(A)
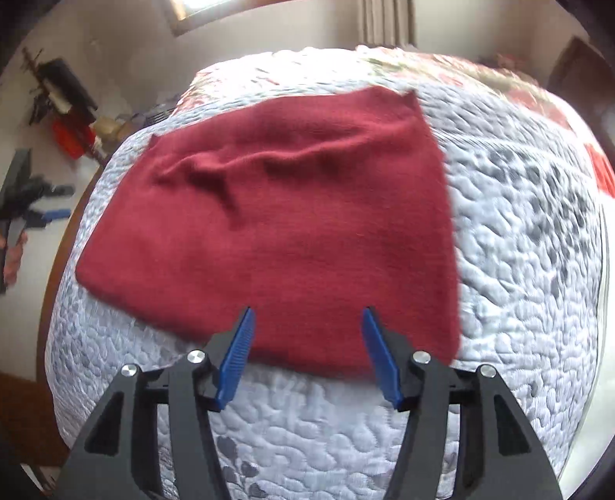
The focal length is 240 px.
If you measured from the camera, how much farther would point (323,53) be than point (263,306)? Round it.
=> 0.65 metres
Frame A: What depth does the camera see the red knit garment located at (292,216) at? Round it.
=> 0.24 metres
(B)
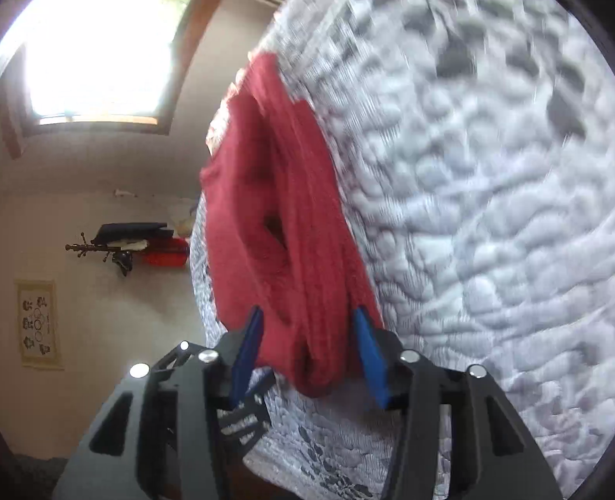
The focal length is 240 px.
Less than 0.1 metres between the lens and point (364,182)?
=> No
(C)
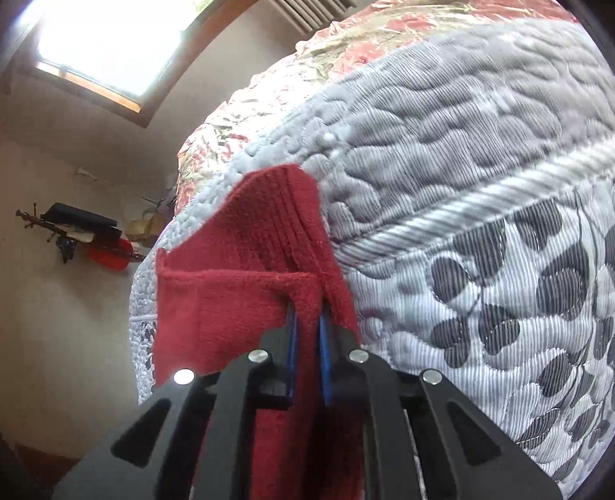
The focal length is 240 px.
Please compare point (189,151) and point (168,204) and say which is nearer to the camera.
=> Point (189,151)
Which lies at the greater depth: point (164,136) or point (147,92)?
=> Point (164,136)
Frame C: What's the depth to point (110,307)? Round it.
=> 1.65 metres
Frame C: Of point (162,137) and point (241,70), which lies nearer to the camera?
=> Point (241,70)
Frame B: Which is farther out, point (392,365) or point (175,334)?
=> Point (175,334)
